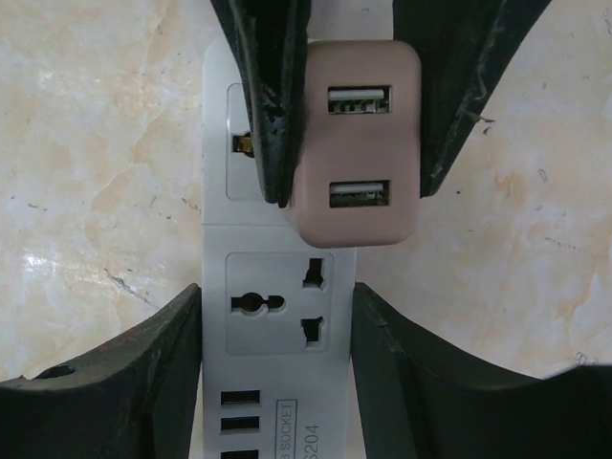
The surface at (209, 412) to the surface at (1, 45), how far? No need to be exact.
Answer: 141 millimetres
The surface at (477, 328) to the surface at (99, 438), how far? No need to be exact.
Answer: 156 millimetres
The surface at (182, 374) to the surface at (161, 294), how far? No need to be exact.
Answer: 56 millimetres
